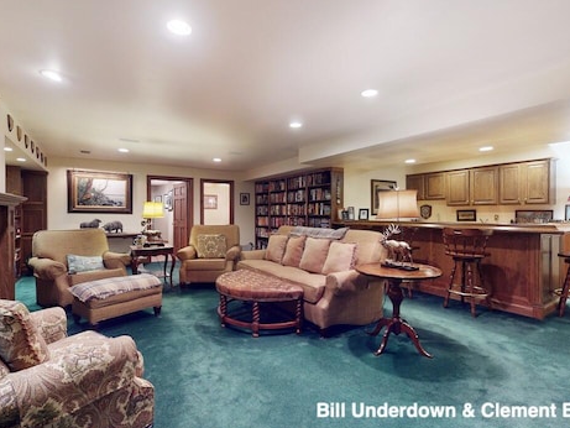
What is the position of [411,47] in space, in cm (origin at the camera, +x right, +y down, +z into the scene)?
(86, -114, 209)

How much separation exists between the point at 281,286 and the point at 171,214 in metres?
6.17

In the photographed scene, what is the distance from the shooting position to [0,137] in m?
3.07

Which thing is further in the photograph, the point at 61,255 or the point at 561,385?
the point at 61,255

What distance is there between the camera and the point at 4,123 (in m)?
3.20

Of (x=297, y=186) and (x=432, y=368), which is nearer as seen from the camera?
(x=432, y=368)

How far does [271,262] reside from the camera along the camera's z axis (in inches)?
166

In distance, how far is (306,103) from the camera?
3160 mm

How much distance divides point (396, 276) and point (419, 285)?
2530 mm

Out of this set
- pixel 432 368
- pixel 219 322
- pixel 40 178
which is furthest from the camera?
pixel 40 178

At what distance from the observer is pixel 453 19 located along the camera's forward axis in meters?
1.77

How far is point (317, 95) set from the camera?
9.73 feet

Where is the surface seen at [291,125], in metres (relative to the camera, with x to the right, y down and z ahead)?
(0.08, -1.13, 3.95)

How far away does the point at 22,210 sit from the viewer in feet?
18.8

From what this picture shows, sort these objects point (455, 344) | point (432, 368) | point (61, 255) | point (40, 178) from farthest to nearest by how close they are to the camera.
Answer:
point (40, 178) → point (61, 255) → point (455, 344) → point (432, 368)

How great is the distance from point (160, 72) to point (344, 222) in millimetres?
3769

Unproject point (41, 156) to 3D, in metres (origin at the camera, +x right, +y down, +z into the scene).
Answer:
(-4.16, -0.99, 5.37)

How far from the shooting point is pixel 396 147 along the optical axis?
4.19 metres

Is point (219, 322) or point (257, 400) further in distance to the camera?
point (219, 322)

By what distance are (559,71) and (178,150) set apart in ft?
16.5

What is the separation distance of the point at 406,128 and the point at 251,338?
2.84m

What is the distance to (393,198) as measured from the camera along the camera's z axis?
3.59 meters

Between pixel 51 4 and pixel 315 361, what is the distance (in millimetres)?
2787
